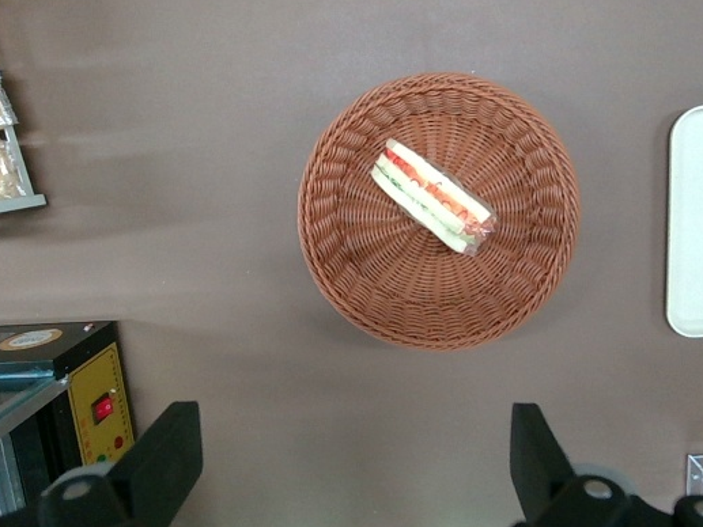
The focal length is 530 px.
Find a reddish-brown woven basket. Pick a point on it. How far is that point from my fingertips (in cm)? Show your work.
Where the fingertips would meet: pixel (360, 410), depth: about 16.3 cm
Reddish-brown woven basket: pixel (412, 292), depth: about 61.3 cm
Forward = object depth - fingertip depth = 61.3 - 16.3 = 45.0 cm
Right of the fingertips: about 2.7 cm
Down from the fingertips: about 0.6 cm
Straight-line distance = sqrt(forward^2 + right^2 + down^2) = sqrt(45.0^2 + 2.7^2 + 0.6^2) = 45.1 cm
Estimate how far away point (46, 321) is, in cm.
64.4
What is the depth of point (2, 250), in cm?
62.7
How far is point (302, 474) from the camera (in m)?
0.677
